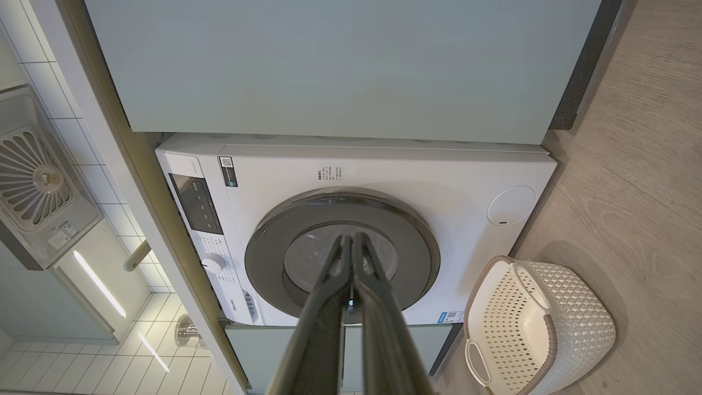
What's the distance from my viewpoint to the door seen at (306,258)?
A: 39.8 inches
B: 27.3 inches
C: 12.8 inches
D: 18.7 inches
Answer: B
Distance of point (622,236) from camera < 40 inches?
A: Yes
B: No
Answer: A
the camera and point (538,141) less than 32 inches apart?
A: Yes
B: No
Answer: A
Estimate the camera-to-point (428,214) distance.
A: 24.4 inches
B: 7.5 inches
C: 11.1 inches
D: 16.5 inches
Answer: A
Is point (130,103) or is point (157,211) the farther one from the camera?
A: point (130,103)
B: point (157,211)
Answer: B
